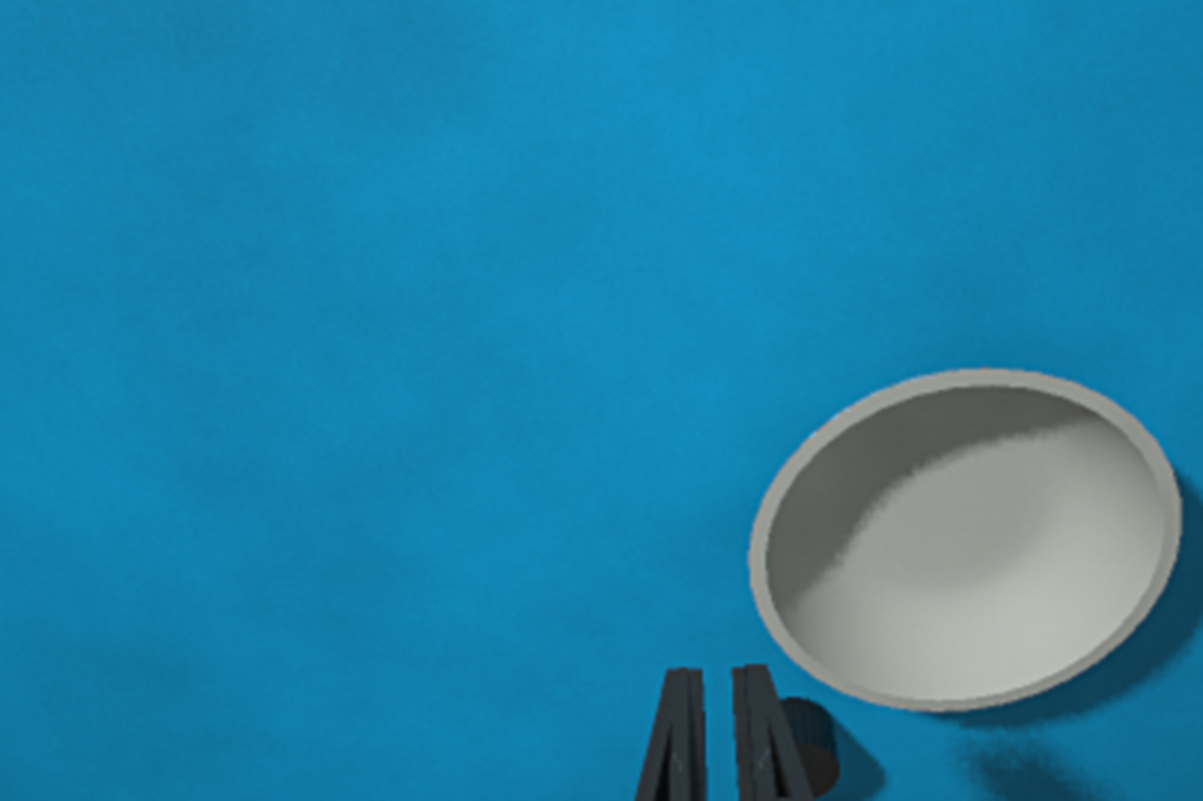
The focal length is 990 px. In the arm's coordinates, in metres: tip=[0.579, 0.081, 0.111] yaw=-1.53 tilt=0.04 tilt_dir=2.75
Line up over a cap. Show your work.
Cap: at (814, 742)
Going straight down, the gripper lands at: (713, 452)
Offset right in the image ≈ 0.019 m
Offset up in the image ≈ -0.068 m
Image right, in the arm's axes = (cos(yaw), sin(yaw)) = (cos(-1.53), sin(-1.53)) = (0.041, -0.999)
Image up, in the arm's axes = (-sin(yaw), cos(yaw)) = (0.999, 0.041)
Move = offset right × image right + offset up × image up = 0.019 × (0.041, -0.999) + (-0.068) × (0.999, 0.041) = (-0.067, -0.022) m
New position = tip + move = (0.579, 0.081) + (-0.067, -0.022) = (0.512, 0.059) m
Length of the move = √((-0.067)² + (-0.022)²) = 0.071 m
Already lined up (within 0.02 m)? 0.071 ≥ 0.02, so no
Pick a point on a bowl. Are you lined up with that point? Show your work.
Bowl: at (966, 540)
Going straight down, the gripper lands at: (713, 452)
Offset right in the image ≈ 0.050 m
Offset up in the image ≈ -0.021 m
Image right, in the arm's axes = (cos(yaw), sin(yaw)) = (cos(-1.53), sin(-1.53)) = (0.041, -0.999)
Image up, in the arm's axes = (-sin(yaw), cos(yaw)) = (0.999, 0.041)
Move = offset right × image right + offset up × image up = 0.050 × (0.041, -0.999) + (-0.021) × (0.999, 0.041) = (-0.019, -0.051) m
New position = tip + move = (0.579, 0.081) + (-0.019, -0.051) = (0.560, 0.030) m
Length of the move = √((-0.019)² + (-0.051)²) = 0.054 m
Lined up (within 0.02 m)? 0.054 ≥ 0.02, so no
